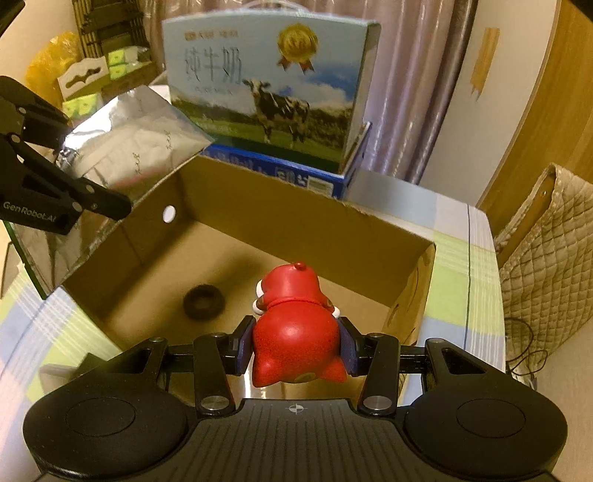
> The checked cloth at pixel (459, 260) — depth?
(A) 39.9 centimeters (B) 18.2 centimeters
A
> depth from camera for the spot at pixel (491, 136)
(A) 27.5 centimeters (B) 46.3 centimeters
B
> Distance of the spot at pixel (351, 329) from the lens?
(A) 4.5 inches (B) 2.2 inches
A
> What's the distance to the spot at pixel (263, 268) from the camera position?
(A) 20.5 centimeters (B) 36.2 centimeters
B
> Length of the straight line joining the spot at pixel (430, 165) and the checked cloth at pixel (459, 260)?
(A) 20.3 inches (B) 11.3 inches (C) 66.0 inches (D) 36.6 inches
D
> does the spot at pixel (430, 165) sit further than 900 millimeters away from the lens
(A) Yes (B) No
A
